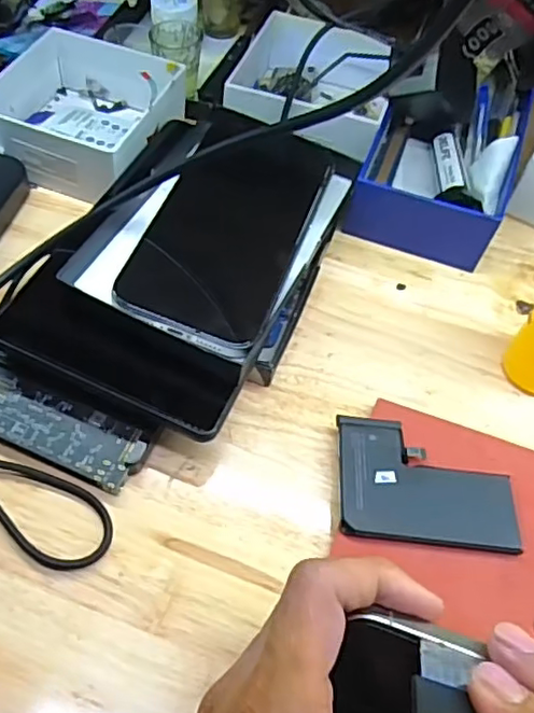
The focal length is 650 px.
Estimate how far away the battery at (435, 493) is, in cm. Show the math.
Edge pixels: (339, 475), (512, 494)
True size ≈ 7.9 cm
Size in the image = sqrt((512 - 339)^2 + (494 - 475)^2) = 174 px
Depth = focal length * true size / size in the image = 650 * 7.9 / 174 = 29.5 cm
